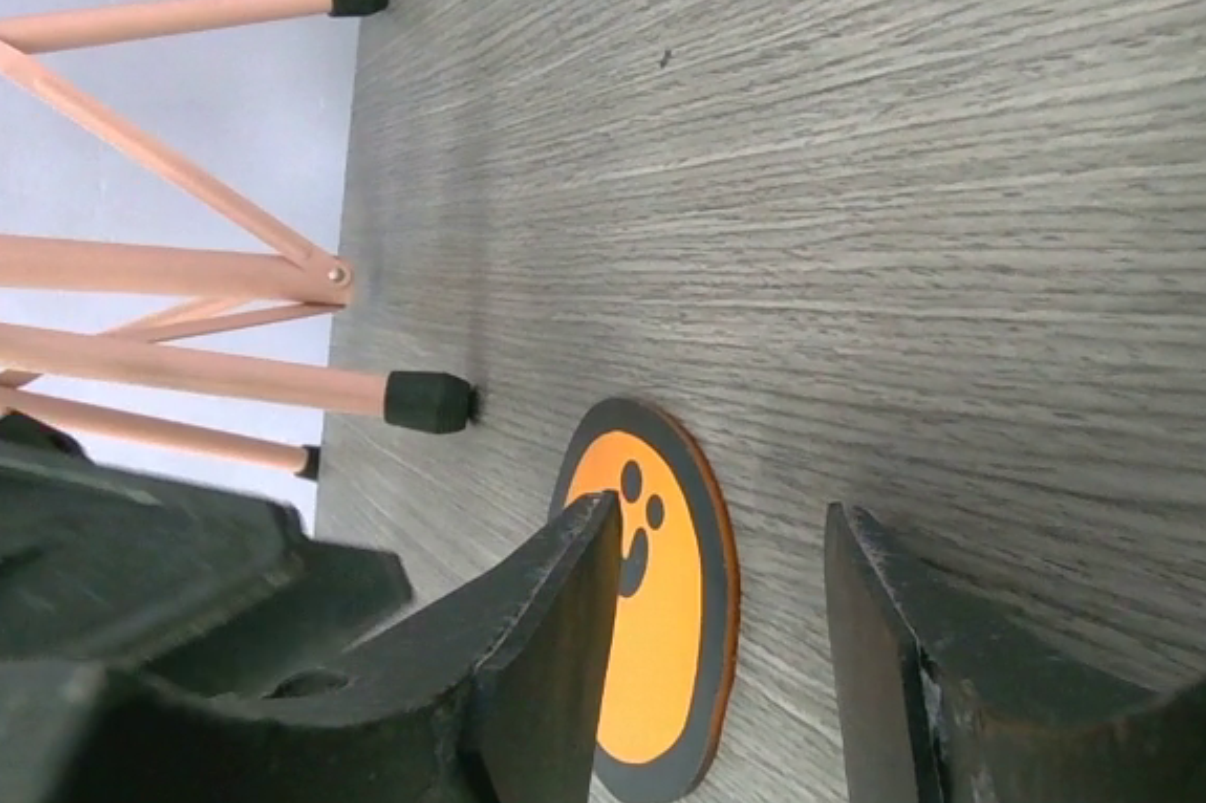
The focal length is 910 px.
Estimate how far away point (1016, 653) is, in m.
0.083
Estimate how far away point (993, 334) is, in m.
0.132
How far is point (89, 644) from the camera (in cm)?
13.8
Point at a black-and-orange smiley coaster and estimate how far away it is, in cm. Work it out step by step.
Location: (632, 451)
Endpoints: (621, 399), (688, 792)
Size in the image = √((688 - 621)² + (792 - 399)²) = 399 px
Physical size ≈ 8.7 cm
Distance from the camera = focal length × physical size / size in the image = 910 × 8.7 / 399 = 19.8 cm
